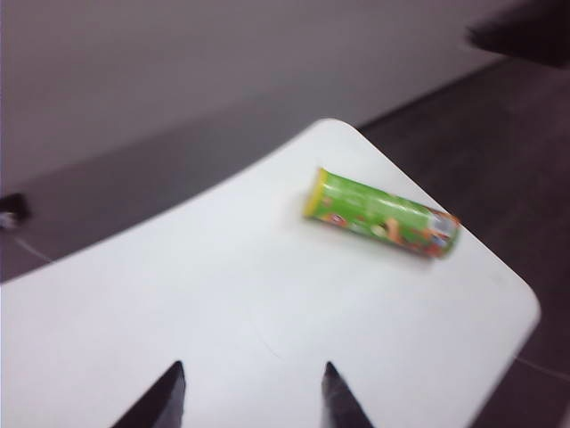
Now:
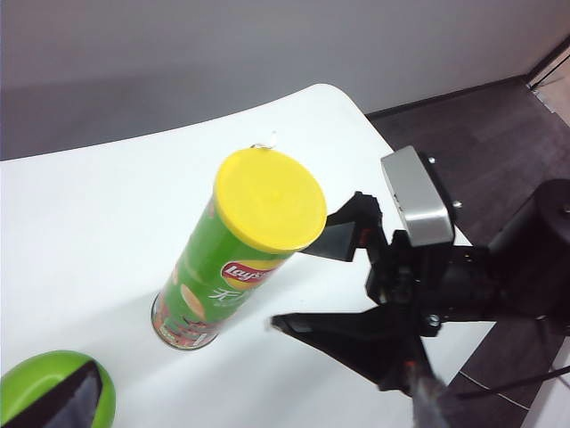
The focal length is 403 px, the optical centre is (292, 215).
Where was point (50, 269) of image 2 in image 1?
[94, 361]
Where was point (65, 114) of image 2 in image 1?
[99, 182]
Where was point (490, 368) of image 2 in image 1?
[555, 354]
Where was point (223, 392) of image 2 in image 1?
out of view
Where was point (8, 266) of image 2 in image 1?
[59, 364]
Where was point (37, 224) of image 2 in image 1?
[78, 320]
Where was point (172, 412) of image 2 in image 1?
out of view
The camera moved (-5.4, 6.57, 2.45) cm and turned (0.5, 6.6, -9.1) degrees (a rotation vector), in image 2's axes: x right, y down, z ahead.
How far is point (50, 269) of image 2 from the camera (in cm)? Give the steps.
In image 1: (94, 361)
Lens distortion: small
Without the rotation = (94, 361) rotated by (-0.5, -6.6, 9.1) degrees = (9, 336)
Shift in y = 336 - 269 = 67 px
Pixels from centre = 336 - 215 = 121 px
Depth = (focal length × move down - pixels from centre × move ahead) / shift = (403 × 6.57 - 121 × 2.45) / 67 = (2647.71 - 296.45) / 67 = 2351.26 / 67 = 35.1 cm
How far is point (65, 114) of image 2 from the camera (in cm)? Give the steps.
In image 1: (99, 182)
Lens distortion: small
Without the rotation = (99, 182) rotated by (-0.5, -6.6, 9.1) degrees = (47, 148)
Shift in y = 148 - 114 = 34 px
Pixels from centre = 148 - 215 = -67 px
Depth = (focal length × move down - pixels from centre × move ahead) / shift = (403 × 6.57 - (-67) × 2.45) / 34 = (2647.71 - (-164.15)) / 34 = 2811.86 / 34 = 82.7 cm
